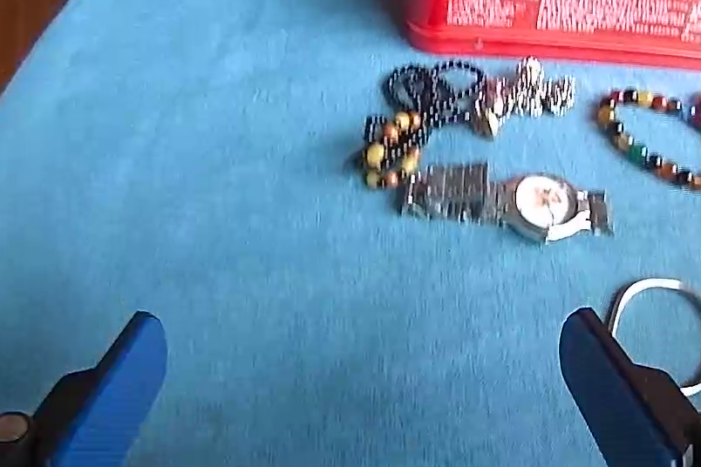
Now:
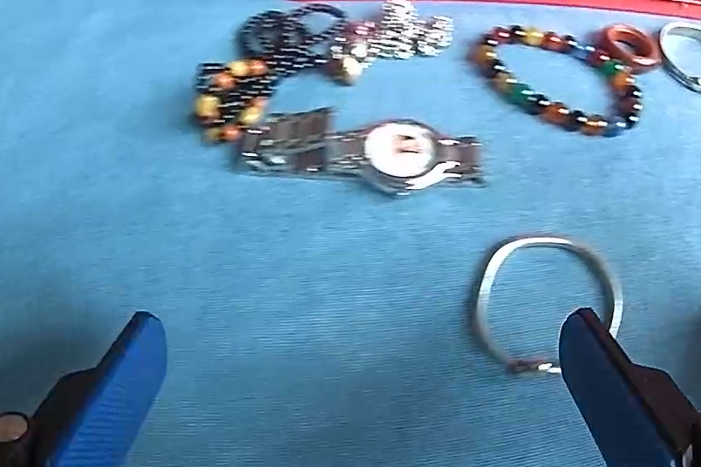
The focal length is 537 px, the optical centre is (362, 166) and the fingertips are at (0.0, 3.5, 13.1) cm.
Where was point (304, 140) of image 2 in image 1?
[462, 190]
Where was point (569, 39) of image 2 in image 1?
[675, 101]
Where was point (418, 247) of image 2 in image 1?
[559, 288]
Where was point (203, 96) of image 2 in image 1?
[371, 146]
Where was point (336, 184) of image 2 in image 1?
[487, 230]
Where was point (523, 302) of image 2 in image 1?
[643, 338]
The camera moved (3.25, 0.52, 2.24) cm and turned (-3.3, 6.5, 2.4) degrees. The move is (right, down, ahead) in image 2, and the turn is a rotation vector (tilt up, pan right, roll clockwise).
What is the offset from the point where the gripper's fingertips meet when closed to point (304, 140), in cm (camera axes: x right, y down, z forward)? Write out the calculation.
Same point in image 1: (462, 190)
Lens distortion: small
With the camera's turn undone = (462, 190) rotated by (3.3, -6.5, -2.4) degrees = (400, 156)
Parallax in x = 400 - 304 = 96 px
Pixels from centre = 400 - 362 = 38 px
Depth = (focal length * move right - pixels from centre * move ahead) / parallax = (537 * 3.25 - 38 * 2.24) / 96 = (1745.25 - 85.12) / 96 = 1660.13 / 96 = 17.3 cm
Right of the camera = (x - centre x) * depth / focal length = (304 - 362) * 17.3 / 537 = -1.9 cm
Down from the camera = (y - centre y) * depth / focal length = (140 - 166) * 17.3 / 537 = -0.8 cm
From the fingertips = (right, down, depth) - fingertips = (-1.9, -0.8, 17.3) - (0.0, 3.5, 13.1) = (-1.9, -4.3, 4.2) cm
Between the fingers? no
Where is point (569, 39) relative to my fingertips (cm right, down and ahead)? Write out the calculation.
Same point in image 1: (675, 101)
Lens distortion: too large to triangulate
Depth by eye ~ 21.5 cm
Right of the camera ~ 8.9 cm
Down from the camera ~ -5.5 cm
From the fingertips = (right, down, depth) - fingertips = (8.9, -5.5, 21.5) - (0.0, 3.5, 13.1) = (8.9, -9.0, 8.4) cm
Between the fingers? no
